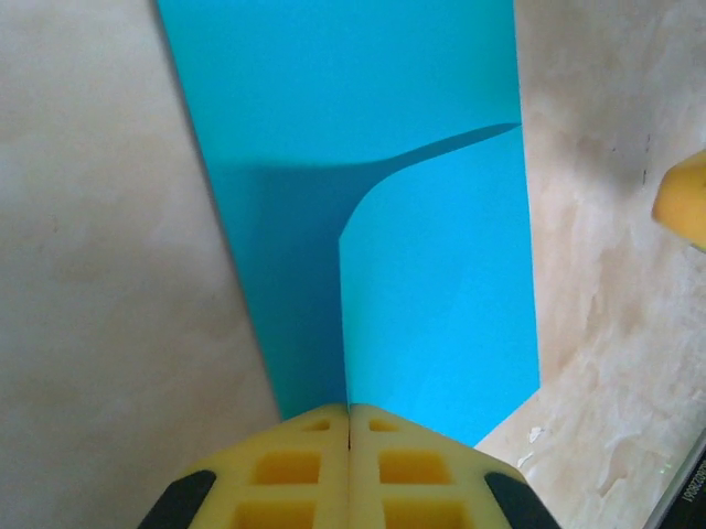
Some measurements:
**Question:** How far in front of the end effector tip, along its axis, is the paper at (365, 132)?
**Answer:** 3.1 centimeters.

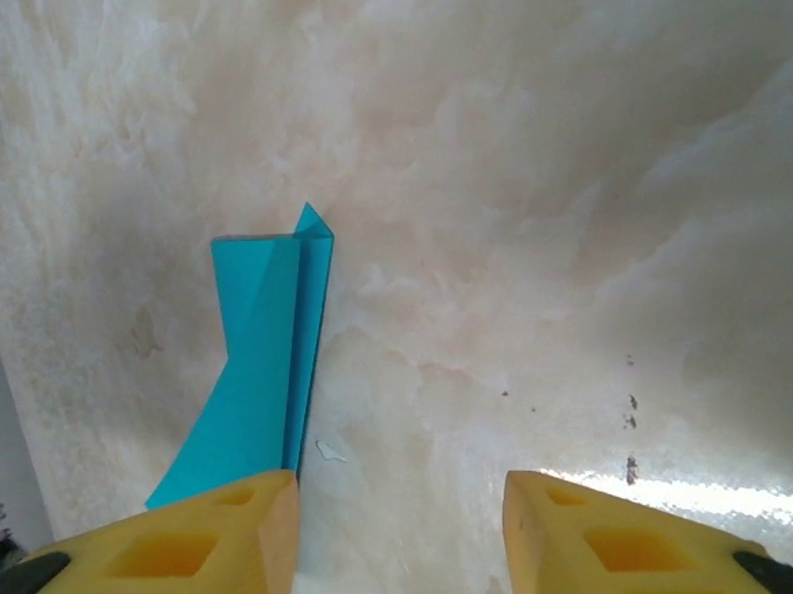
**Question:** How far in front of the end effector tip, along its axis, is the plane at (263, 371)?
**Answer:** 8.3 centimeters.

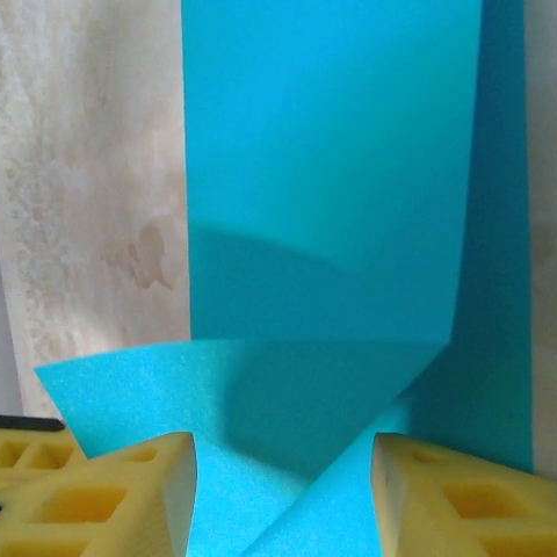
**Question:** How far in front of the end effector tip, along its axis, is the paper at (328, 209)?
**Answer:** 2.3 centimeters.

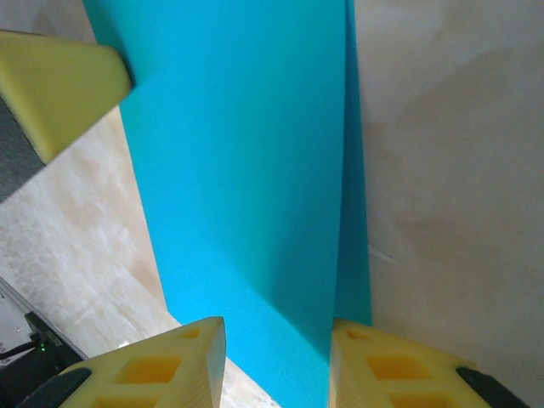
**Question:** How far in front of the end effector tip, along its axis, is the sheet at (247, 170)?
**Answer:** 2.6 centimeters.

